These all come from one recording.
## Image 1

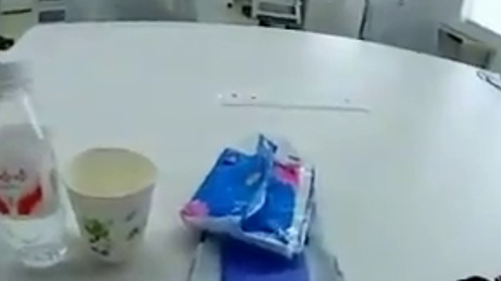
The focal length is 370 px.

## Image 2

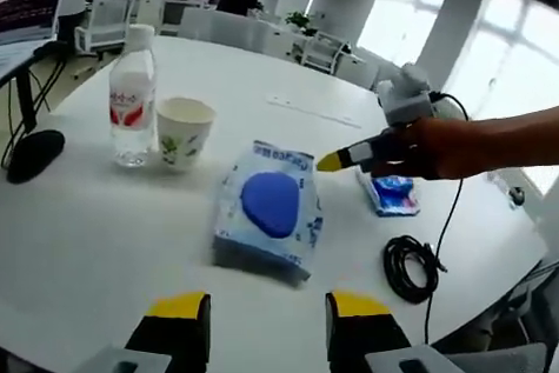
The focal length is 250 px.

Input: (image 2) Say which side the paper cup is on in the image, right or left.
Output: left
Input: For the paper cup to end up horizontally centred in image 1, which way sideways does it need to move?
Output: right
